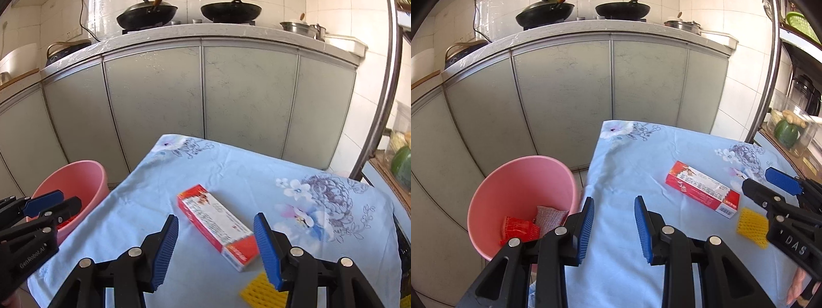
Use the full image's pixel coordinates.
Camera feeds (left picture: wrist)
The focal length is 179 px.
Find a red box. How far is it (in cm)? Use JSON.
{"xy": [220, 227], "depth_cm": 21.2}
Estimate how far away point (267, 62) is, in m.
0.59
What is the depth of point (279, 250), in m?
0.08
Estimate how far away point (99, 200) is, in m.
0.26
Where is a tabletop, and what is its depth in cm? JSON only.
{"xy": [302, 212], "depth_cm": 25.4}
